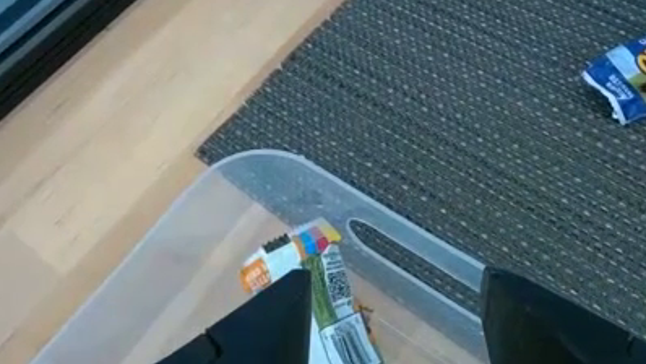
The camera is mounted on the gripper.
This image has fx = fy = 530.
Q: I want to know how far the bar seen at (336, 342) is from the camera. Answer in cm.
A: Approximately 17.3 centimeters.
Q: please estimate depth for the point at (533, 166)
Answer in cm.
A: Approximately 25.0 centimeters.
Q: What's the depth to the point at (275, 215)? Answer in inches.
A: Approximately 9.6 inches.
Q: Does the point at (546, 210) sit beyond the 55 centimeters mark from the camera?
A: No.
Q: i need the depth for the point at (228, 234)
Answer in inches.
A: Approximately 9.6 inches.
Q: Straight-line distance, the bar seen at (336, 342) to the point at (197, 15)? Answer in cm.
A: Approximately 22.4 centimeters.
